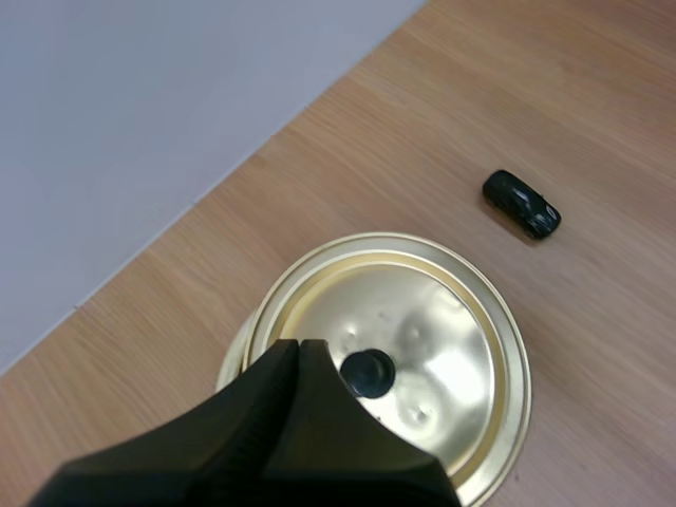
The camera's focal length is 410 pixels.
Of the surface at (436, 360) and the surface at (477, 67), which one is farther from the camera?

The surface at (477, 67).

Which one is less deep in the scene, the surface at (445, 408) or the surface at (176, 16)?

The surface at (445, 408).

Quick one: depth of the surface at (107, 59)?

255 mm.

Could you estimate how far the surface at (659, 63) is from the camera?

385 mm.

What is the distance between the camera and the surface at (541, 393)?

296 mm.

